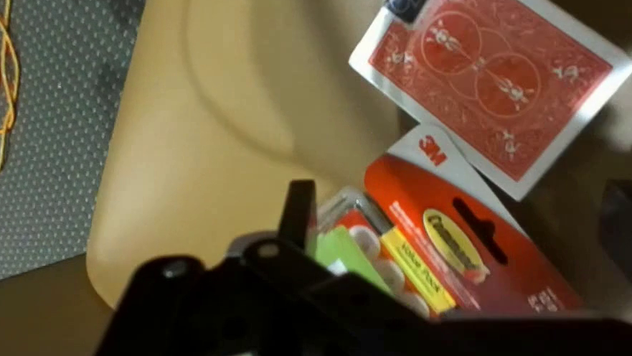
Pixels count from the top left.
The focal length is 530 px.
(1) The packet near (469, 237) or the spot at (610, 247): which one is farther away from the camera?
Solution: packet near (469, 237)
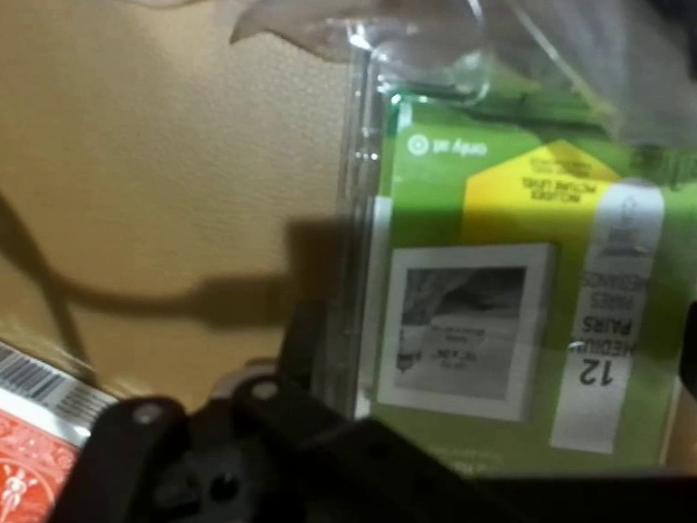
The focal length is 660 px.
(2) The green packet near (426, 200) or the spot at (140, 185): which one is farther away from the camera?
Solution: spot at (140, 185)
